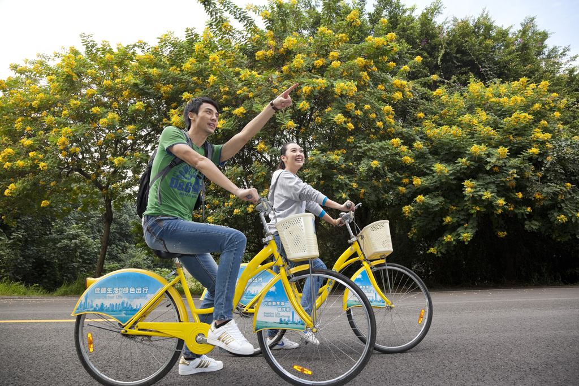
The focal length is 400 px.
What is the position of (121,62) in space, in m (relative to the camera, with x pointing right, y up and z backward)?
(-4.20, 3.27, -9.96)

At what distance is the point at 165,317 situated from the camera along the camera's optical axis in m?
2.79

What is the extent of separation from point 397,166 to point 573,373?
5927 mm

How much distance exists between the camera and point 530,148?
8.20 metres

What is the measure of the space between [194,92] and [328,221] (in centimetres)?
613

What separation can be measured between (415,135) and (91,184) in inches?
327

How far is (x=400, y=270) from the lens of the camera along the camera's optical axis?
373 cm

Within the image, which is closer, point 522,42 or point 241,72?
point 241,72

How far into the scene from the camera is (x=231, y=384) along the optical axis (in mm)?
2801

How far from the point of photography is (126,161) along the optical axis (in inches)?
329

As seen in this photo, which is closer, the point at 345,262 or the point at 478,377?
the point at 478,377

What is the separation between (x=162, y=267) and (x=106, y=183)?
984cm

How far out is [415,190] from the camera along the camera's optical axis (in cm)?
856

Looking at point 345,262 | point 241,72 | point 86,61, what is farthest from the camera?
point 86,61

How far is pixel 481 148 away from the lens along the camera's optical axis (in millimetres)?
7840

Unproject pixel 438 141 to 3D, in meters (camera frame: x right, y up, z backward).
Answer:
(3.20, 1.12, -8.55)

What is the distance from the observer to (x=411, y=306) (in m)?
3.47

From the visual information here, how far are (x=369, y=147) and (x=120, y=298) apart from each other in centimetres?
615

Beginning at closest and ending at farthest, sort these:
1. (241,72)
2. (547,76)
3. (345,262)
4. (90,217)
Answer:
(345,262)
(241,72)
(547,76)
(90,217)

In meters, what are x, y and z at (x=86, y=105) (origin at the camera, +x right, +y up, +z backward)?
(-4.74, 2.05, -9.30)

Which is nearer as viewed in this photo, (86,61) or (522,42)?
(86,61)

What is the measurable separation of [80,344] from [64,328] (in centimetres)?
239

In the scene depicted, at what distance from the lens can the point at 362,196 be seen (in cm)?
813
